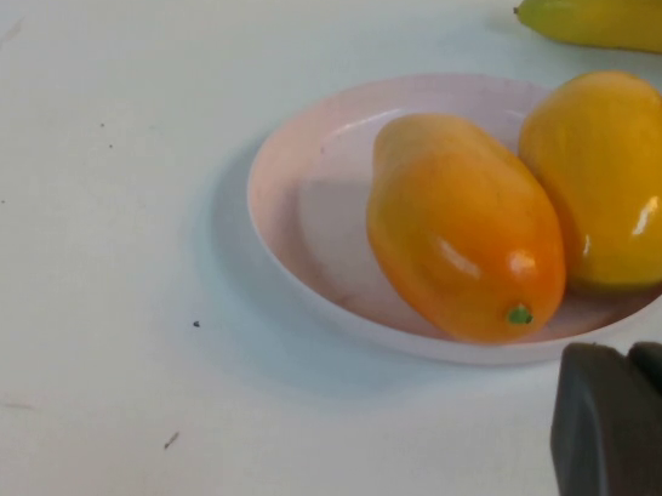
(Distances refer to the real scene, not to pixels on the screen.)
measured distance pixel <474, 252> to pixel <457, 372>: 5.5 cm
far object pixel <215, 102> vs pixel <474, 252>: pixel <215, 102>
3D dist pixel <81, 3> to pixel <60, 351>: 30.7 cm
distance pixel <215, 102> to pixel <155, 257>: 12.4 cm
more distant of pixel <81, 3> / pixel <457, 372>: pixel <81, 3>
larger camera distance pixel <155, 257> or pixel <337, 91>: pixel <337, 91>
